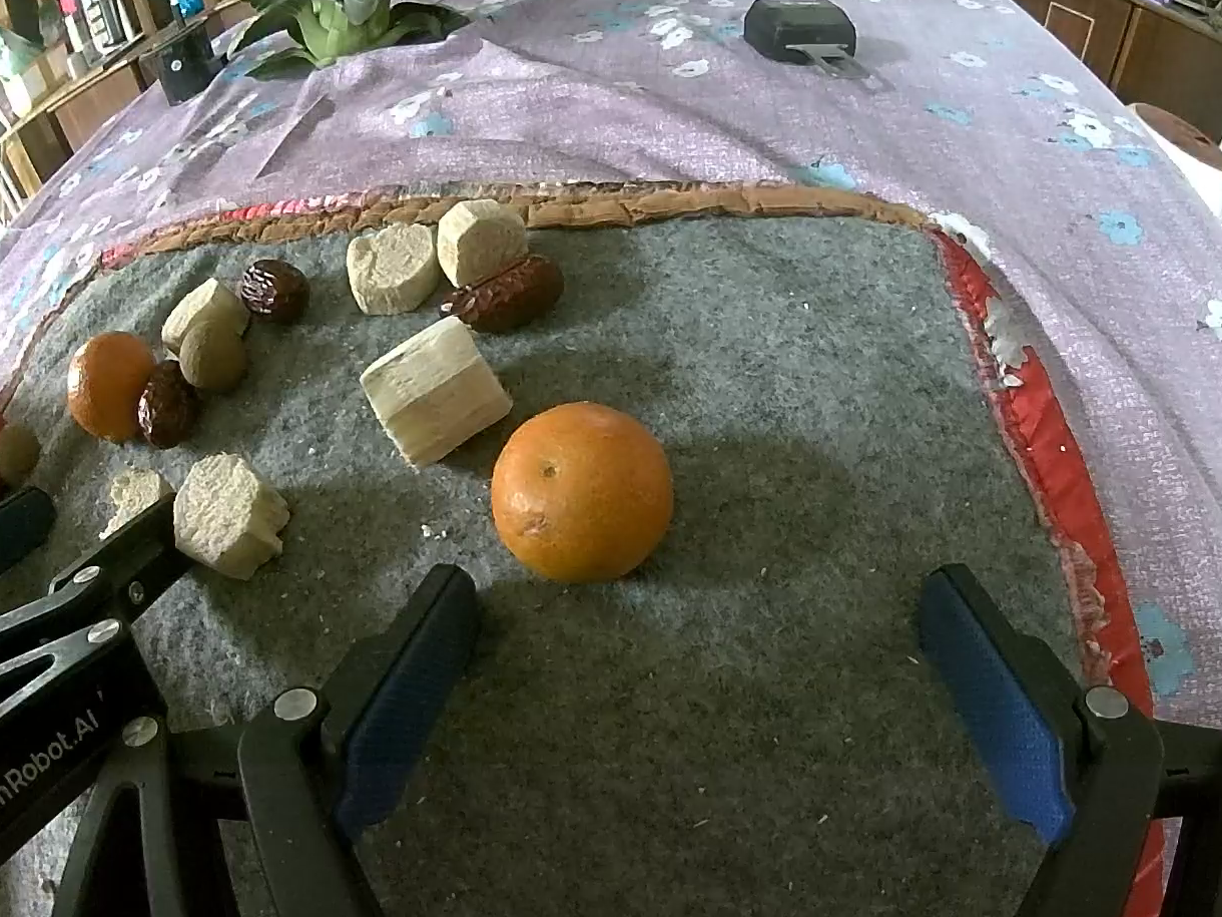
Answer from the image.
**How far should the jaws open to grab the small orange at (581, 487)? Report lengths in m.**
About 0.032 metres across.

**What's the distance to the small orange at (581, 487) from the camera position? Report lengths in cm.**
10.1 centimetres, roughly.

